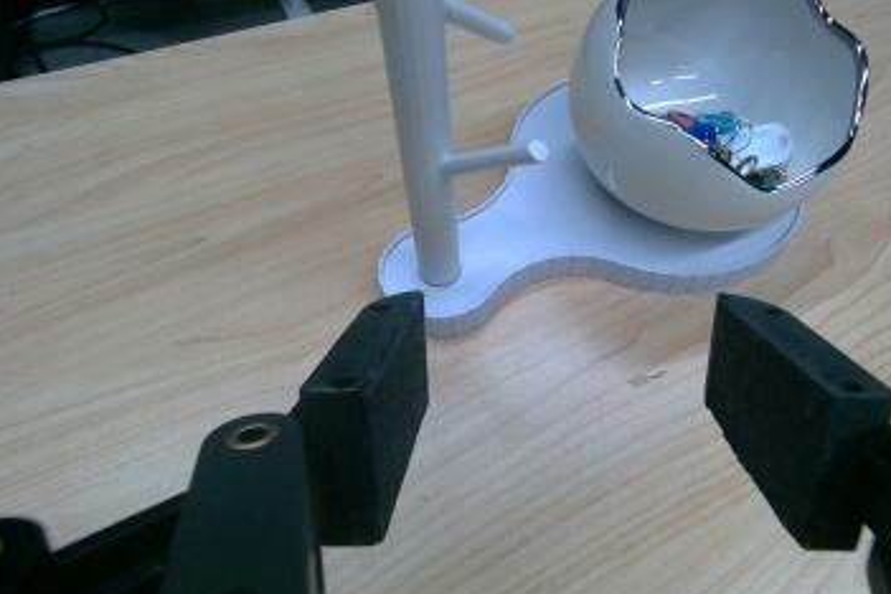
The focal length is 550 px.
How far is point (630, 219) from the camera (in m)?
0.288
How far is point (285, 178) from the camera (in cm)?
30.7
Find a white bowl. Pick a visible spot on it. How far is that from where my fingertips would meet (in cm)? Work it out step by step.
Where the fingertips would meet: pixel (562, 339), depth ≈ 11.4 cm
White bowl: pixel (755, 57), depth ≈ 29.1 cm
Forward = object depth - fingertip depth = 29.1 - 11.4 = 17.7 cm
Right of the fingertips ≈ 11.8 cm
Down from the fingertips ≈ -13.8 cm
Total distance = √(forward² + right² + down²) = √(17.7² + 11.8² + (-13.8)²) = 25.4 cm
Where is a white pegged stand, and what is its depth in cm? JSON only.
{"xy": [549, 229], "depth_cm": 28.1}
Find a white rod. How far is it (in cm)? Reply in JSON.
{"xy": [493, 156], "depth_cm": 18.1}
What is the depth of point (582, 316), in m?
0.270
